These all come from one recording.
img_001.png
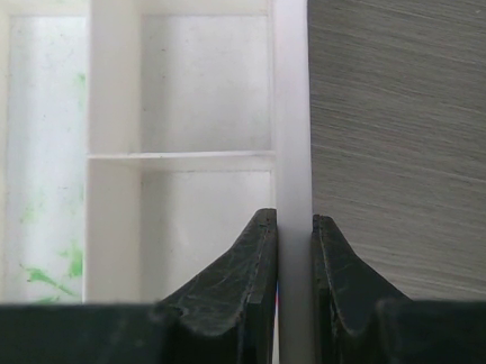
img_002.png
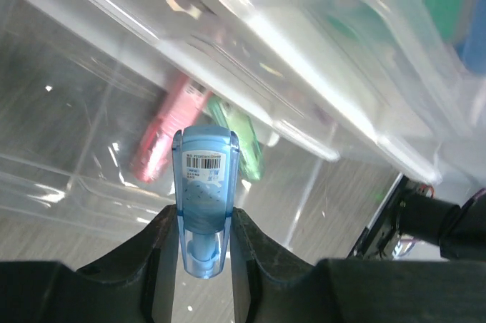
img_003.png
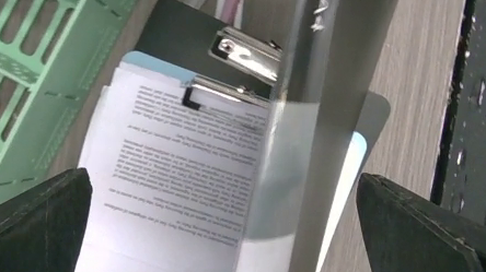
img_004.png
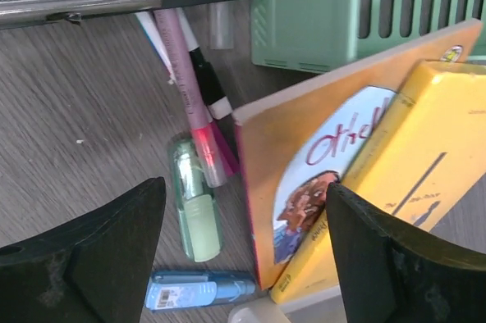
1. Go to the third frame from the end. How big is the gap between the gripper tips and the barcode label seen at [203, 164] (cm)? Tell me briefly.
About 3.2 cm.
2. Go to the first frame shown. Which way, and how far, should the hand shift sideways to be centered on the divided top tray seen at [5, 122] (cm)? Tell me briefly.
Roughly 10.9 cm to the left.
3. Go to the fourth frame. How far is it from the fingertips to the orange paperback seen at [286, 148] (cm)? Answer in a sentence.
It measures 3.1 cm.
